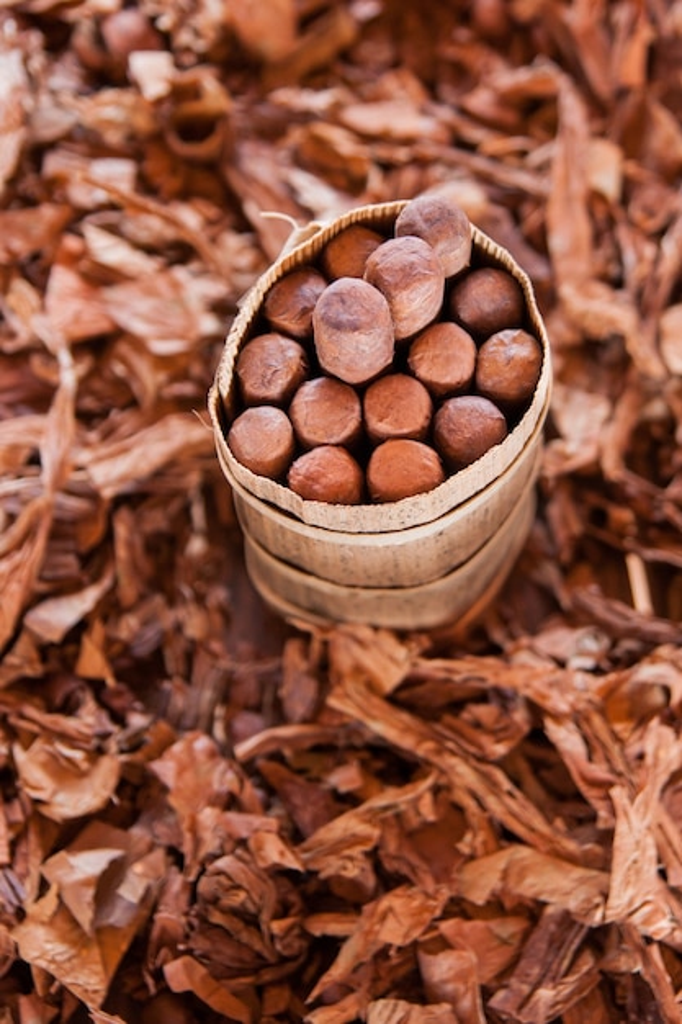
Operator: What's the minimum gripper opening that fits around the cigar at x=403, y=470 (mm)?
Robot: 18 millimetres
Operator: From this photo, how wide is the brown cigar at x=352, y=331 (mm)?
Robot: 18 millimetres
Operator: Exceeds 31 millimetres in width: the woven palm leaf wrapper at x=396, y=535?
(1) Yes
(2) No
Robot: 1
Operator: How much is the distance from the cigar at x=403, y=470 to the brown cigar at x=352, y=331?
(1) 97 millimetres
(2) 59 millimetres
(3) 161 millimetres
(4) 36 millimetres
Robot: 4
